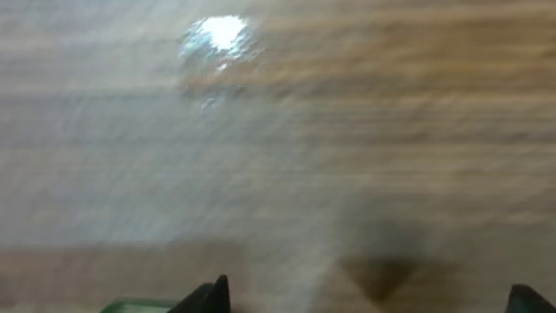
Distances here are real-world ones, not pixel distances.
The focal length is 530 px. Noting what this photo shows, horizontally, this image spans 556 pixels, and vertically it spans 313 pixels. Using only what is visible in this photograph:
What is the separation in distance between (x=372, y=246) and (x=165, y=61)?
0.064 meters

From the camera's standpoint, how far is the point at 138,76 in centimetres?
13.0

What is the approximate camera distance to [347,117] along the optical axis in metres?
0.117

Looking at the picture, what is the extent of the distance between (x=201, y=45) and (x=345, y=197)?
0.047 metres

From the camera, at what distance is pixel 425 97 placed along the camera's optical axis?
0.110 metres

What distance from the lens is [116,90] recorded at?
0.133 m

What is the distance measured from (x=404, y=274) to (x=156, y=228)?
6.3 cm

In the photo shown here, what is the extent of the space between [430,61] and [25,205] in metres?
0.112

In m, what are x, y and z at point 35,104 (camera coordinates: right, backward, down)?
(-0.059, -0.142, -0.013)

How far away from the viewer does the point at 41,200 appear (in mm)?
150

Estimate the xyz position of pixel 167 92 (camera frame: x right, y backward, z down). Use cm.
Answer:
(-2.5, -12.9, -1.5)

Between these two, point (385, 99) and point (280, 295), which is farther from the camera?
point (280, 295)

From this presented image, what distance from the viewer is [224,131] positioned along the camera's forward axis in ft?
0.417

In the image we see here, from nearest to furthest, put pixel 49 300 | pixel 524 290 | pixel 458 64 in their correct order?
1. pixel 524 290
2. pixel 458 64
3. pixel 49 300

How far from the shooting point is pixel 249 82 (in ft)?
0.399

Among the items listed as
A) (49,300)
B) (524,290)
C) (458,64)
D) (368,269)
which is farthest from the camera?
(49,300)

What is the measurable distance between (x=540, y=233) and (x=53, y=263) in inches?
4.94

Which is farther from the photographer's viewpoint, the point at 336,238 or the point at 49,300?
the point at 49,300

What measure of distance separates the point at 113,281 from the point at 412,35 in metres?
0.101

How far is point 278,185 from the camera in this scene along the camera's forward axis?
12.7cm

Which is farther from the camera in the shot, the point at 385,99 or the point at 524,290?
the point at 385,99

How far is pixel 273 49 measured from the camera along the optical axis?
0.386ft

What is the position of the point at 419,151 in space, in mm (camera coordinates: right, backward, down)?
(31, -114, -1)
